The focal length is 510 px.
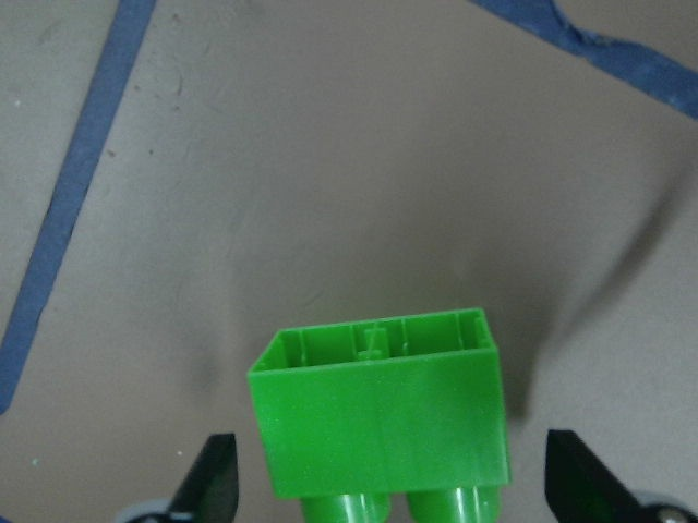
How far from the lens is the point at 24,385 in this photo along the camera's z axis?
0.579 feet

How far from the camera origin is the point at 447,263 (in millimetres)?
148

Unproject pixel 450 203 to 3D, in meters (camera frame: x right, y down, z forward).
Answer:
(0.028, -0.017, 0.144)

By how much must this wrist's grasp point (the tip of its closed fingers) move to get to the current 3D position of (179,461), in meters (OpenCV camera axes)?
(-0.071, 0.011, 0.015)

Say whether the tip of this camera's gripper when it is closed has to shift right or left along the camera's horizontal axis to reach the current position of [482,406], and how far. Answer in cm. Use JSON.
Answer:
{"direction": "right", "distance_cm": 2.0}

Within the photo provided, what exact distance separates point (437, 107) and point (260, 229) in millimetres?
62

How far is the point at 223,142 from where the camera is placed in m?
0.15

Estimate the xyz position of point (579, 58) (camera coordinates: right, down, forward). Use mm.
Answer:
(60, -53, 132)

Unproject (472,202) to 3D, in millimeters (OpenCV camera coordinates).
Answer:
(34, -17, 143)

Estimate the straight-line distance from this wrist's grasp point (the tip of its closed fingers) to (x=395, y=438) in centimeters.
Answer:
3.7

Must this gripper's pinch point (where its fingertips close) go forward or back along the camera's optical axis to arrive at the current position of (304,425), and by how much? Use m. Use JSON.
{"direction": "back", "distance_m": 0.032}

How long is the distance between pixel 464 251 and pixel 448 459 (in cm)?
5.7

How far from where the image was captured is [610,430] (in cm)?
15.2

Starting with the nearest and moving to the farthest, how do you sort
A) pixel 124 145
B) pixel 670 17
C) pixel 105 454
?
pixel 670 17, pixel 124 145, pixel 105 454

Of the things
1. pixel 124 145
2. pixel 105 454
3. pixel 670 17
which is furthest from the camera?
pixel 105 454

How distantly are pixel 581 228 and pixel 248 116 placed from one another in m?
0.10

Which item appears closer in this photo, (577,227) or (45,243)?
(577,227)

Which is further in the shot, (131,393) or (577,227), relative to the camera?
(131,393)

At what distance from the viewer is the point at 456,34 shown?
0.442ft

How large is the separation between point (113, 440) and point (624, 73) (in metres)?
0.20

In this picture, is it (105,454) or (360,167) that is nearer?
(360,167)

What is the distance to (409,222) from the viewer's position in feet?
0.48

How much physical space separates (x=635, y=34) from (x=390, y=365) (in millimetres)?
105

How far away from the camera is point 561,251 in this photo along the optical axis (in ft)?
0.47

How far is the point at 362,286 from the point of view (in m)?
0.15

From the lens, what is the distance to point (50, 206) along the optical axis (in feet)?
0.53
